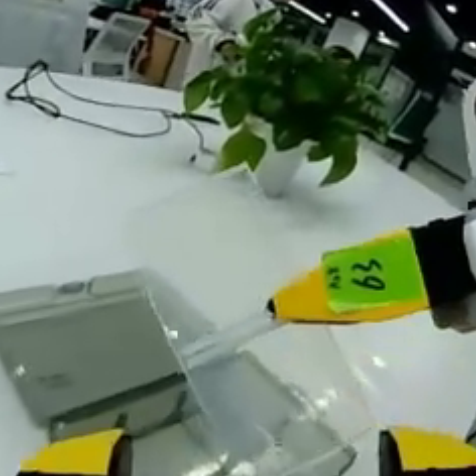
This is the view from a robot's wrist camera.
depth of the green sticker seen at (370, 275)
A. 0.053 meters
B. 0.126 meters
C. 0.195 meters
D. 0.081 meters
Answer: B
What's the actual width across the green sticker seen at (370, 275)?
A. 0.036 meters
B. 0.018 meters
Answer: B
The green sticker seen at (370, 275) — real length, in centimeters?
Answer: 3.0 centimeters
